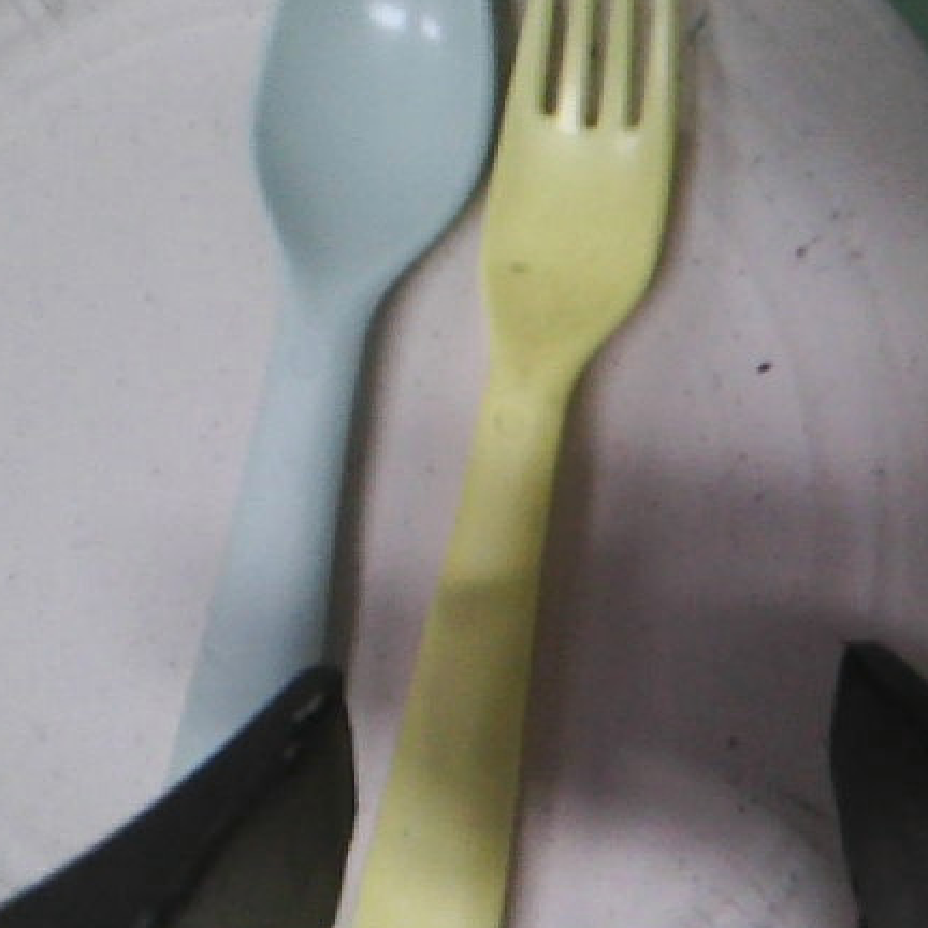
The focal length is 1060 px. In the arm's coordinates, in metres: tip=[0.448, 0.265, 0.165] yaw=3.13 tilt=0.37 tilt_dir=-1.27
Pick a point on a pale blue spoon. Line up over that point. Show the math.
Pale blue spoon: at (374, 91)
Going straight down, the gripper lands at: (640, 668)
Offset right in the picture ≈ -0.033 m
Offset up in the picture ≈ 0.080 m
Picture right, in the arm's axes = (cos(yaw), sin(yaw)) = (cos(3.13), sin(3.13)) = (-1.000, 0.012)
Picture up, in the arm's axes = (-sin(yaw), cos(yaw)) = (-0.012, -1.000)
Move = offset right · picture right + offset up · picture up = -0.033 · (-1.000, 0.012) + 0.080 · (-0.012, -1.000) = (0.032, -0.080) m
New position = tip + move = (0.448, 0.265) + (0.032, -0.080) = (0.480, 0.185) m
Length of the move = √(0.032² + (-0.080)²) = 0.086 m
Lined up before the move (within 0.02 m)? 0.086 ≥ 0.02, so no
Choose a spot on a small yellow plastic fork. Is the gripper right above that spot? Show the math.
Small yellow plastic fork: at (581, 170)
Going straight down, the gripper lands at: (640, 668)
Offset right in the picture ≈ -0.006 m
Offset up in the picture ≈ 0.068 m
Picture right, in the arm's axes = (cos(yaw), sin(yaw)) = (cos(3.13), sin(3.13)) = (-1.000, 0.012)
Picture up, in the arm's axes = (-sin(yaw), cos(yaw)) = (-0.012, -1.000)
Move = offset right · picture right + offset up · picture up = -0.006 · (-1.000, 0.012) + 0.068 · (-0.012, -1.000) = (0.005, -0.068) m
New position = tip + move = (0.448, 0.265) + (0.005, -0.068) = (0.453, 0.197) m
Length of the move = √(0.005² + (-0.068)²) = 0.068 m
Lined up (within 0.02 m)? 0.068 ≥ 0.02, so no
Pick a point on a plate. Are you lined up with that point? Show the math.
Plate: at (819, 450)
Going straight down, the gripper lands at: (640, 668)
Offset right in the picture ≈ 0.026 m
Offset up in the picture ≈ 0.030 m
Picture right, in the arm's axes = (cos(yaw), sin(yaw)) = (cos(3.13), sin(3.13)) = (-1.000, 0.012)
Picture up, in the arm's axes = (-sin(yaw), cos(yaw)) = (-0.012, -1.000)
Move = offset right · picture right + offset up · picture up = 0.026 · (-1.000, 0.012) + 0.030 · (-0.012, -1.000) = (-0.026, -0.030) m
New position = tip + move = (0.448, 0.265) + (-0.026, -0.030) = (0.422, 0.235) m
Length of the move = √((-0.026)² + (-0.030)²) = 0.040 m
Lined up (within 0.02 m)? 0.040 ≥ 0.02, so no
